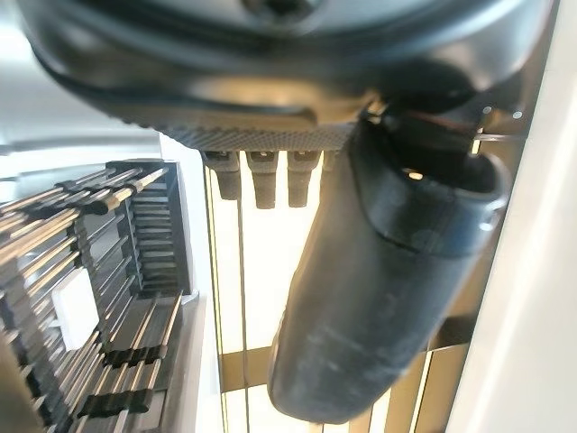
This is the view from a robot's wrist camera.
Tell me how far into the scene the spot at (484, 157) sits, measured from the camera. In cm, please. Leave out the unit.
5.6

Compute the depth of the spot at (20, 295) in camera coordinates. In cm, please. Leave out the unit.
19.9

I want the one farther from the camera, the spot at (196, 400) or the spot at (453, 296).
spot at (196, 400)

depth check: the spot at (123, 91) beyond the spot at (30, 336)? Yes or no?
no

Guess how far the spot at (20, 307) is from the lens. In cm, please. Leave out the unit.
19.8

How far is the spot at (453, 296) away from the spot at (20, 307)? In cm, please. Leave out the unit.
27.8

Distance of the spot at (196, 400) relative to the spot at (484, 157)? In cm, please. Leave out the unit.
37.2

